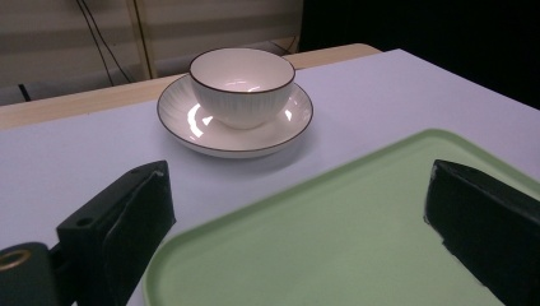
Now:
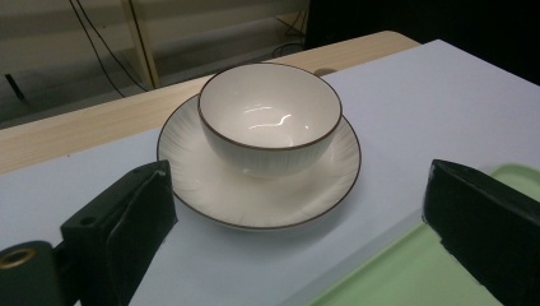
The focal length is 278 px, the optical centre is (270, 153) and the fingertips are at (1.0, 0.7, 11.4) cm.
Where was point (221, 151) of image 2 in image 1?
[204, 100]
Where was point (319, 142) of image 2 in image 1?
[274, 91]
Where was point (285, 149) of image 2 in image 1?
[249, 93]
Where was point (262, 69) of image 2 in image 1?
[241, 52]
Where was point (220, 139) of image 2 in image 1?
[203, 87]
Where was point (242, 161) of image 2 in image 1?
[219, 104]
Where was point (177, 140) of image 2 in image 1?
[173, 103]
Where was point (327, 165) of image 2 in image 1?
[288, 123]
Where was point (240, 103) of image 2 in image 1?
[222, 77]
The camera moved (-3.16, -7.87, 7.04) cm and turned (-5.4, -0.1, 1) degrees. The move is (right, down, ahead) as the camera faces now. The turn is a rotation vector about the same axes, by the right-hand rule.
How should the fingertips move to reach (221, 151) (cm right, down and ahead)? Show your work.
In image 1: (204, 100)
Lens distortion: small
With the camera's turn undone = (204, 100) rotated by (5.4, 0.1, -1) degrees = (202, 73)
Parallax in y = 73 - 151 = -78 px
Pixels from centre = 73 - 153 = -80 px
Depth = (focal length * move down - pixels from centre * move ahead) / parallax = (278 * (-7.87) - (-80) * 7.04) / (-78) = (-2187.86 - (-563.2)) / (-78) = -1624.66 / (-78) = 20.8 cm
Right of the camera = (x - centre x) * depth / focal length = (221 - 270) * 20.8 / 278 = -3.7 cm
Down from the camera = (y - centre y) * depth / focal length = (151 - 153) * 20.8 / 278 = -0.1 cm
Offset = (right, down, depth) - fingertips = (-3.7, -0.1, 20.8) - (1.0, 0.7, 11.4) = (-4.7, -0.8, 9.4) cm
Would closing now pinch that exact spot? no
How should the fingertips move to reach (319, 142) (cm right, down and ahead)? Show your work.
In image 1: (274, 91)
Lens distortion: small
With the camera's turn undone = (274, 91) rotated by (5.4, 0.1, -1) degrees = (273, 63)
Parallax in y = 63 - 142 = -79 px
Pixels from centre = 63 - 153 = -90 px
Depth = (focal length * move down - pixels from centre * move ahead) / parallax = (278 * (-7.87) - (-90) * 7.04) / (-79) = (-2187.86 - (-633.6)) / (-79) = -1554.26 / (-79) = 19.7 cm
Right of the camera = (x - centre x) * depth / focal length = (319 - 270) * 19.7 / 278 = 3.5 cm
Down from the camera = (y - centre y) * depth / focal length = (142 - 153) * 19.7 / 278 = -0.8 cm
Offset = (right, down, depth) - fingertips = (3.5, -0.8, 19.7) - (1.0, 0.7, 11.4) = (2.5, -1.5, 8.3) cm
Would closing now pinch that exact spot? no
